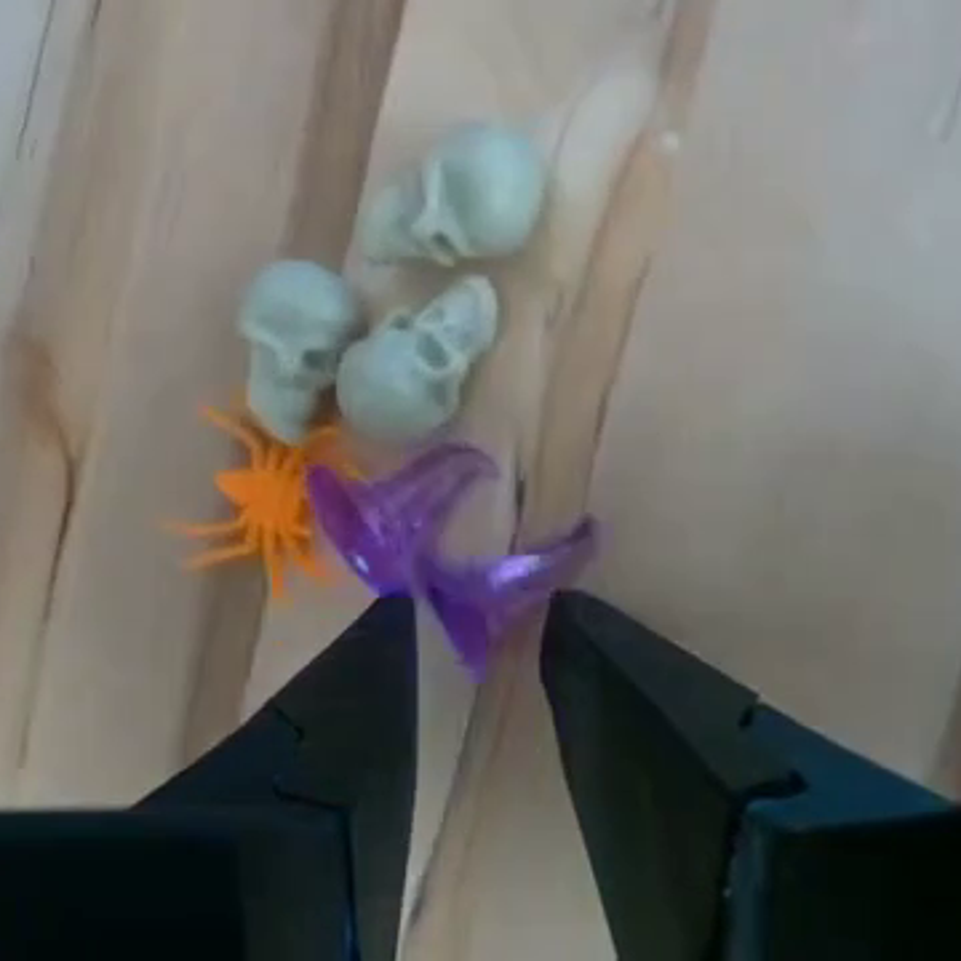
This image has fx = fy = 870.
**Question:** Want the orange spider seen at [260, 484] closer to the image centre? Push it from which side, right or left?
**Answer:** left

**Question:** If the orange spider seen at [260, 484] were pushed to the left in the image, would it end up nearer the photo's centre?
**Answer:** no

